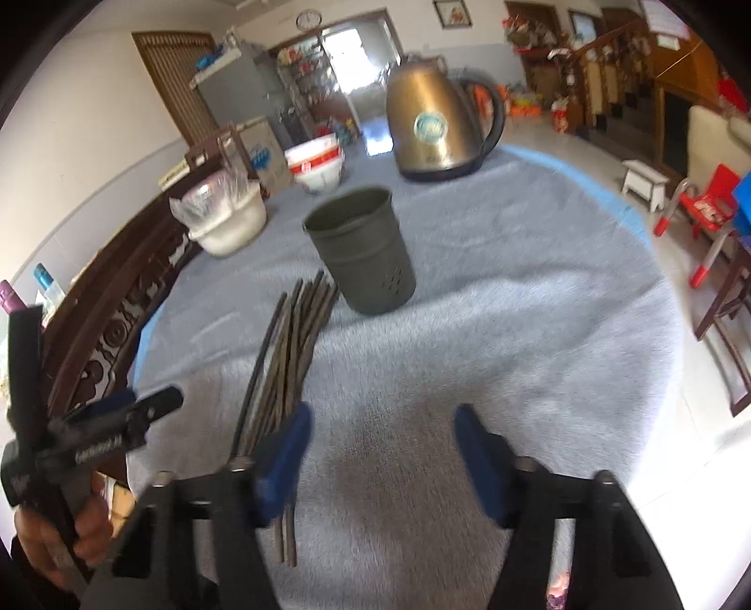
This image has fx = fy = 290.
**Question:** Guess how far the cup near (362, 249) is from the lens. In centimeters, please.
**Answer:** 21.0

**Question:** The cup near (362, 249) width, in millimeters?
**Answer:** 69

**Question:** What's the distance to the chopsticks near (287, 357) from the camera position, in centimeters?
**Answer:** 26.0

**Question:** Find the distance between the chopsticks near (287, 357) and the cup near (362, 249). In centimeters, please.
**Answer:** 12.3

